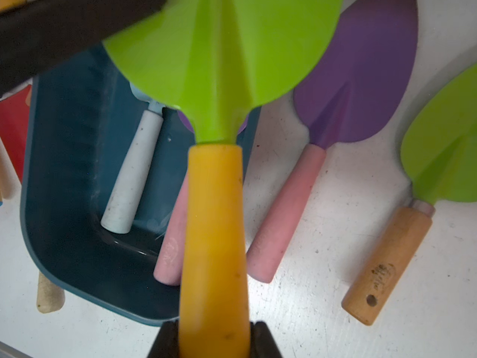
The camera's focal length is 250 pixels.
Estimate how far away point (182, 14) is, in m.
0.081
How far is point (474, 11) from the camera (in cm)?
17.2
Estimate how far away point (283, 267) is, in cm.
21.9
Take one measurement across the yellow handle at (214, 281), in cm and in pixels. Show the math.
True span ≈ 2.0 cm
Edges: (181, 281), (246, 281)
Span in the image = 246 − 181 = 65 px
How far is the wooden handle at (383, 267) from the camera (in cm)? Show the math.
True span ≈ 8.1 cm
Edges: (354, 317), (418, 210)
Span in the image = √((418 − 354)² + (317 − 210)²) = 125 px
Depth = focal length × true span ÷ span in the image = 250 × 8.1 ÷ 125 = 16.2 cm
